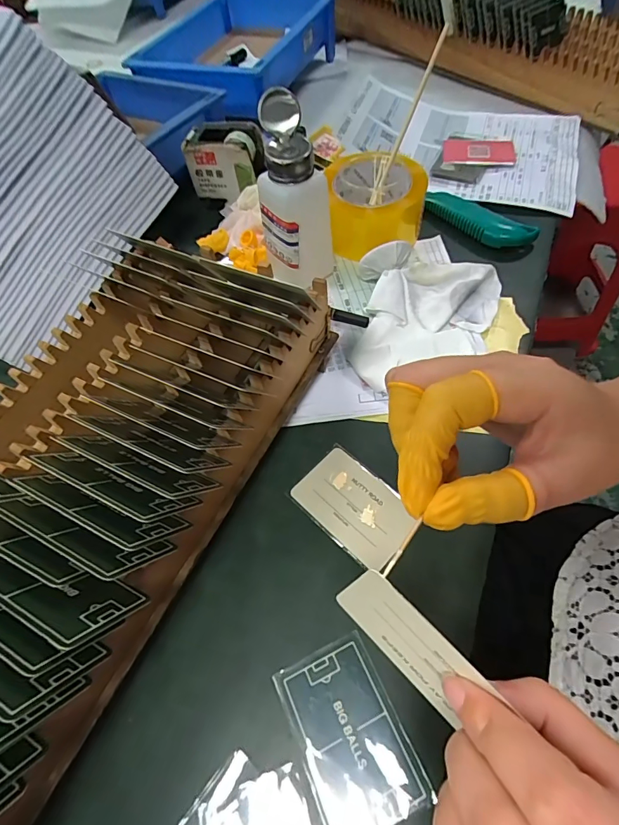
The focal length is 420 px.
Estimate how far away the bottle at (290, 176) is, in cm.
37.3
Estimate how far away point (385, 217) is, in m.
0.404
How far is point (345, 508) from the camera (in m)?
0.303
